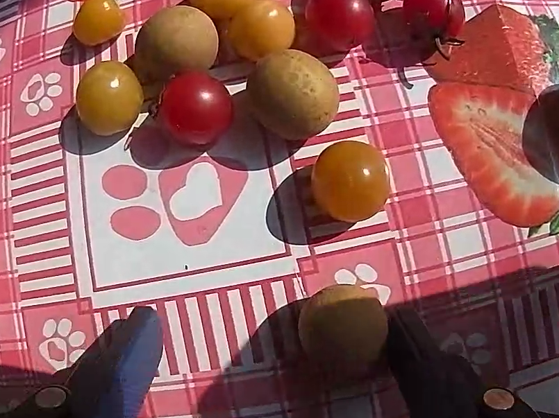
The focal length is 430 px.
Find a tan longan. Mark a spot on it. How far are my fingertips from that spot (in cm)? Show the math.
Where the fingertips would meet: at (271, 312), depth ≈ 13.1 cm
Tan longan: at (343, 330), depth ≈ 10.6 cm
Forward = object depth - fingertip depth = 10.6 - 13.1 = -2.5 cm
Right of the fingertips ≈ 1.9 cm
Down from the fingertips ≈ -0.2 cm
Distance = √(forward² + right² + down²) = √((-2.5)² + 1.9² + (-0.2)²) = 3.1 cm
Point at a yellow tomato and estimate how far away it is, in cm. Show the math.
Location: (350, 181)
Edges: (346, 140), (353, 223)
Size in pixels = √((353 - 346)² + (223 - 140)²) = 83 px
True size ≈ 2.3 cm
Distance = focal length × true size / size in pixels = 430 × 2.3 / 83 = 11.9 cm
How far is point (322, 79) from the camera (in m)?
0.115
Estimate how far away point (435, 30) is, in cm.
12.6
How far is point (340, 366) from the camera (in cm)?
10.7
